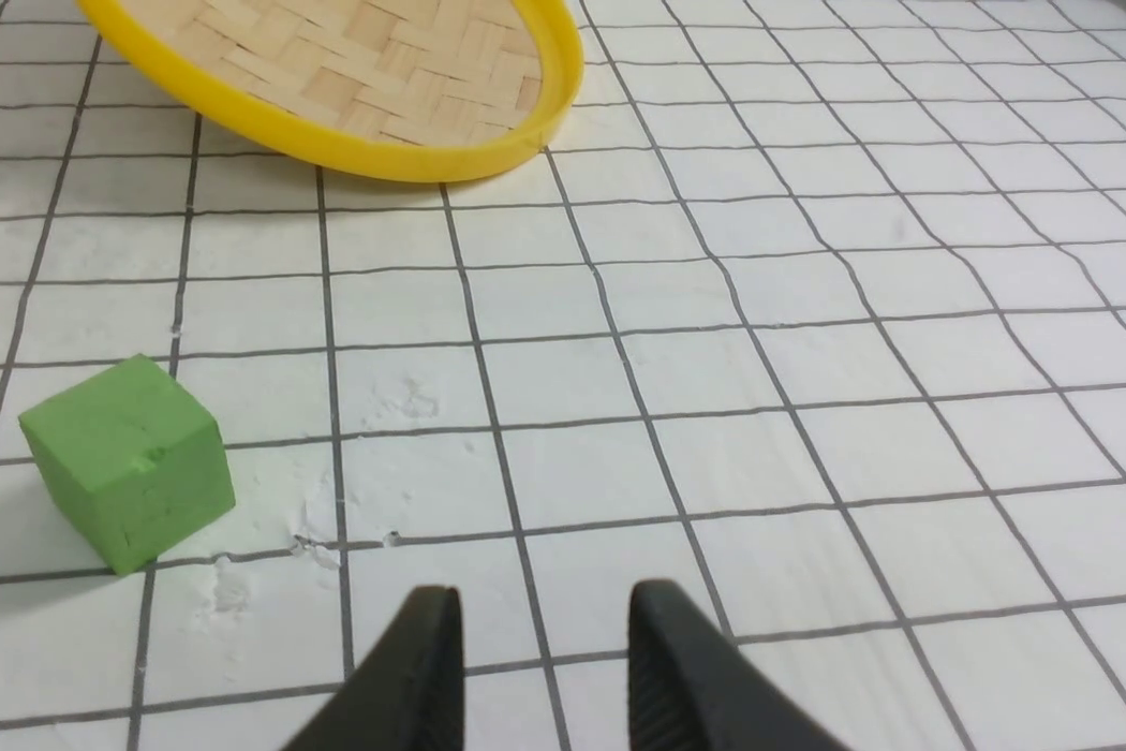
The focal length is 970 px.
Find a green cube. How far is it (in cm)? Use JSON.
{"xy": [126, 464], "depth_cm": 22.8}
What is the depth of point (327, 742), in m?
0.081
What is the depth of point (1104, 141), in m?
0.454
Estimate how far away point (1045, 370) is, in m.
0.332
